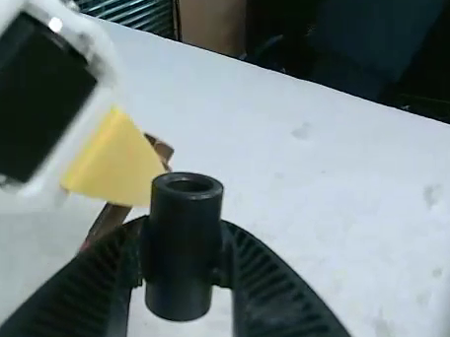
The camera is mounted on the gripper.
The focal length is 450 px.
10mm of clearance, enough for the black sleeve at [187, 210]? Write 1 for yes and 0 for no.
0
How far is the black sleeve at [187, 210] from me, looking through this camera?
It's about 11.4cm away.
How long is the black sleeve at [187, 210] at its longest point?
Somewhere around 4.1cm.
